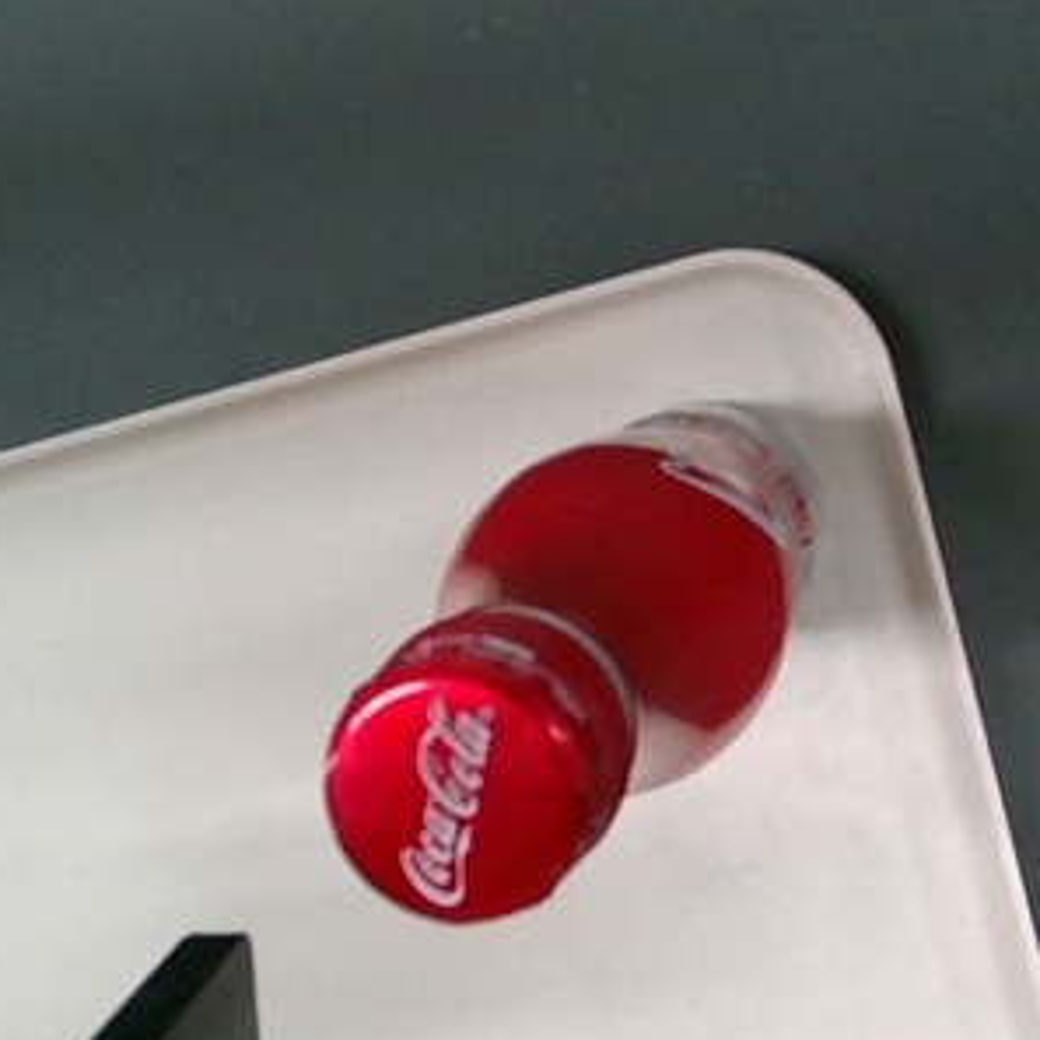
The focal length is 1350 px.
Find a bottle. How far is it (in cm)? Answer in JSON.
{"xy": [548, 712], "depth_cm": 14.0}
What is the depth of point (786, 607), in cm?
21.5
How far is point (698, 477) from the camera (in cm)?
20.3
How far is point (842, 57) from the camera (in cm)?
29.4
